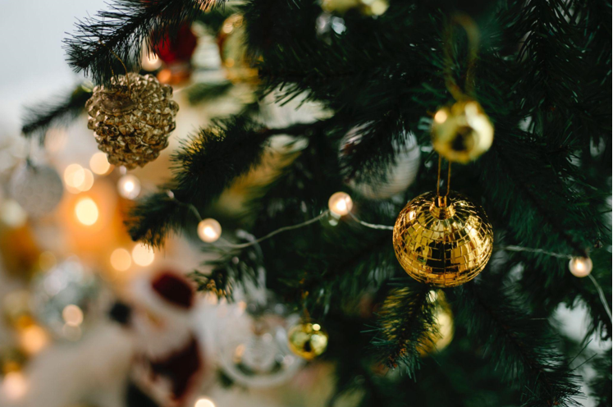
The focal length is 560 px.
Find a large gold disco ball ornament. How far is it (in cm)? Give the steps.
Position in the image: (442, 240)
Edges: (394, 230), (491, 249)
Size in the image = √((491 - 394)² + (249 - 230)²) = 99 px
Actual size ≈ 6.0 cm
Distance from the camera = focal length · actual size / size in the image = 560 · 6.0 / 99 = 33.9 cm
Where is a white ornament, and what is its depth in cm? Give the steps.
Position in the image: (394, 170)
Edges: (340, 152), (416, 176)
Size in the image = √((416 - 340)² + (176 - 152)²) = 80 px
Actual size ≈ 7.1 cm
Distance from the camera = focal length · actual size / size in the image = 560 · 7.1 / 80 = 49.7 cm
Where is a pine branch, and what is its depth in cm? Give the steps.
Position in the image: (203, 174)
Edges: (130, 233), (325, 121)
Size in the image = √((325 - 130)² + (233 - 121)²) = 225 px
Actual size ≈ 16.2 cm
Distance from the camera = focal length · actual size / size in the image = 560 · 16.2 / 225 = 40.3 cm
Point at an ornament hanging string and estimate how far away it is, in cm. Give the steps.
Position in the image: (469, 58)
Edges: (459, 100), (463, 14)
Size in the image = √((463 - 459)² + (100 - 14)²) = 86 px
Actual size ≈ 4.5 cm
Distance from the camera = focal length · actual size / size in the image = 560 · 4.5 / 86 = 29.3 cm
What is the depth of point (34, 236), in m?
0.76
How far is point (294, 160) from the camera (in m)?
0.45
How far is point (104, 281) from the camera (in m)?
0.74
